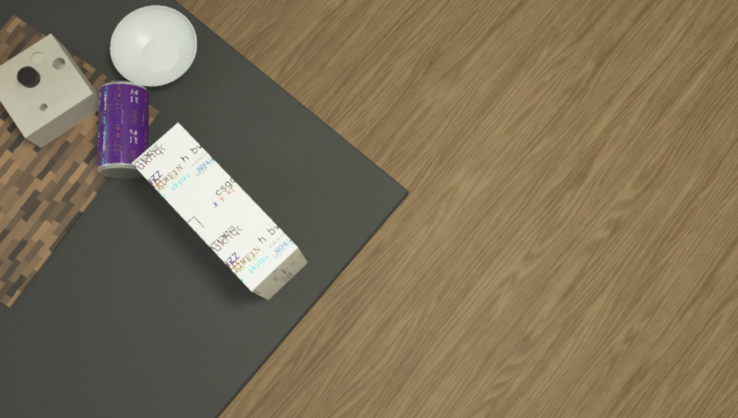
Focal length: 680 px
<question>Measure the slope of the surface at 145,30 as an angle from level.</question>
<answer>34 degrees</answer>
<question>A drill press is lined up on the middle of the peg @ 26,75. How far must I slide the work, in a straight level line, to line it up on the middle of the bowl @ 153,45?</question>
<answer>171mm</answer>
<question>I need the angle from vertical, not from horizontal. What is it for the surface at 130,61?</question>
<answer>56 degrees</answer>
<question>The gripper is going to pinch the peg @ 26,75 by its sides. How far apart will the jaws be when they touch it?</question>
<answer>27mm</answer>
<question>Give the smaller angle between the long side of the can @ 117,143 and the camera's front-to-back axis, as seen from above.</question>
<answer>6 degrees</answer>
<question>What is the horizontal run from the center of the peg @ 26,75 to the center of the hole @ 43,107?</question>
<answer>47mm</answer>
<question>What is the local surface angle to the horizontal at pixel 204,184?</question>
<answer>0 degrees</answer>
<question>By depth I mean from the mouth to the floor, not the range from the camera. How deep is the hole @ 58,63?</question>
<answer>21mm</answer>
